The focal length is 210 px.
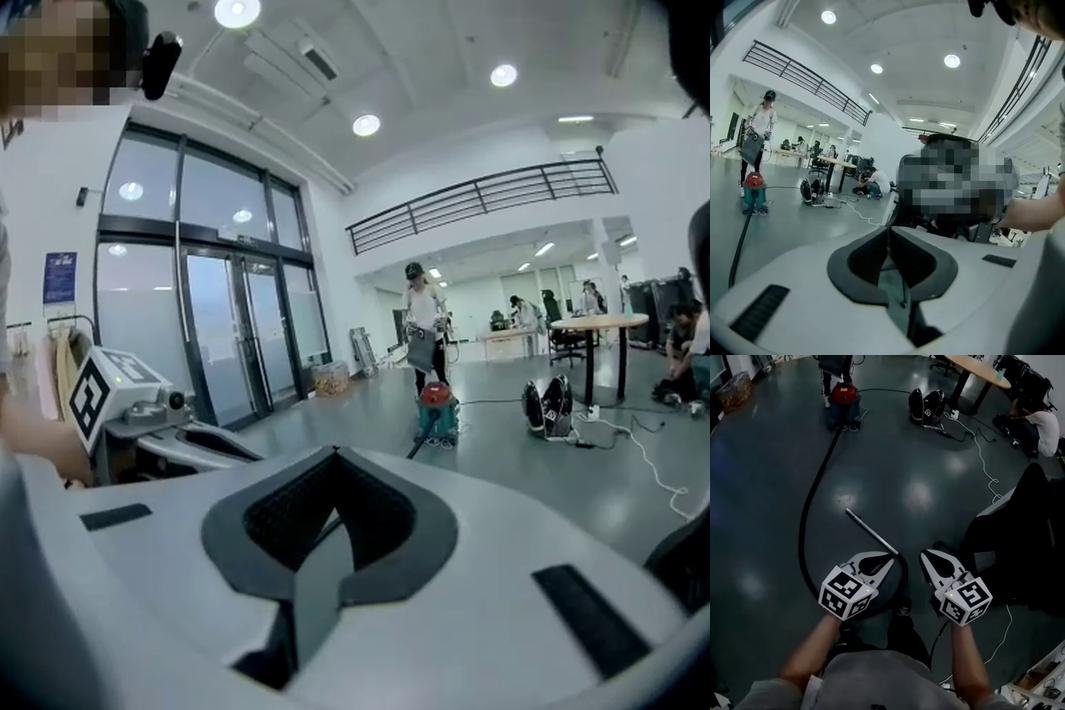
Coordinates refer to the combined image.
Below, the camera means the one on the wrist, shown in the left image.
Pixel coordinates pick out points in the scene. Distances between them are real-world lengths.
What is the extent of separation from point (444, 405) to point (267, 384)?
2.357 metres

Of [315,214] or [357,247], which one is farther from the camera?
[357,247]

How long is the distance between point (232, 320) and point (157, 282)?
1.051 m

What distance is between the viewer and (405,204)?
13.232 feet

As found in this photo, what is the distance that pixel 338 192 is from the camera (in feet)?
15.356

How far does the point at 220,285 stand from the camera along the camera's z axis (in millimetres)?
2339

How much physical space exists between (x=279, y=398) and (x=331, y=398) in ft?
2.784

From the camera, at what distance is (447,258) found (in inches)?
178.83

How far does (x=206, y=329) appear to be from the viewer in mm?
2171

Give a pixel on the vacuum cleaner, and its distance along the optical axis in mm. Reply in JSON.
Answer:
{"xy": [437, 406], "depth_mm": 1589}

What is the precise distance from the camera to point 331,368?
11.584 ft

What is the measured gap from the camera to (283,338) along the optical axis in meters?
3.278

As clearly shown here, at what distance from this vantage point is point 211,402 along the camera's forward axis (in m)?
2.169

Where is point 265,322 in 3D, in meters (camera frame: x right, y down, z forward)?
(-1.352, -0.493, 2.976)

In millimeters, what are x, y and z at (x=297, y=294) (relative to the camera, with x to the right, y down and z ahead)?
(-1049, -1111, 3657)

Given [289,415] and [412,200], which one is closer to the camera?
[289,415]

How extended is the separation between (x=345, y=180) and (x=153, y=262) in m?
4.690

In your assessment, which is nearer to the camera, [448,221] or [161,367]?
[161,367]
